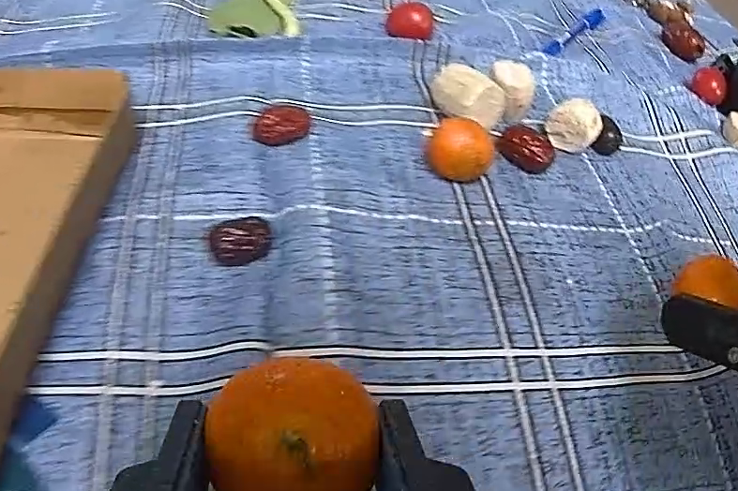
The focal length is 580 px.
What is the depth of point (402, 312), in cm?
22.4
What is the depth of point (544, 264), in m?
0.242
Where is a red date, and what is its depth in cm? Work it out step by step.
Location: (239, 241)
Endpoints: (209, 248), (271, 235)
Apparent span = sqrt((271 - 209)^2 + (248 - 235)^2) = 63 px
True span ≈ 2.5 cm
Depth = focal length * true span / apparent span = 580 * 2.5 / 63 = 23.0 cm
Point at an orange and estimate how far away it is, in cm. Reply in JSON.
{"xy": [292, 427], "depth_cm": 10.0}
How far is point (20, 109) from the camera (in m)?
0.277
